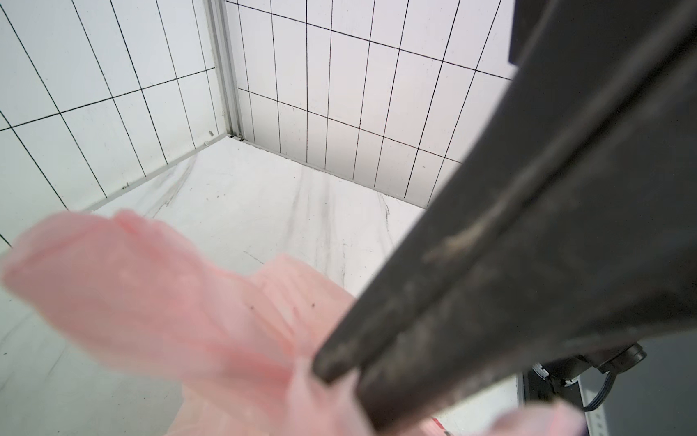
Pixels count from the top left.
Prompt: How far into the scene is point 400,399, counting from the camera, in cm? Roughly is fine. Digits only.
Response: 6

Prompt: Need to know how much deeper point 164,161 is than point 85,397. (in cm) Roughly is fine. Digits only.
Response: 31

Prompt: Is point 385,66 located more distant from the camera compared to point 283,83?
Response: No

Prompt: Point 283,83 to point 85,397, how far, in cm? Roughly is fine. Digits only.
Response: 59

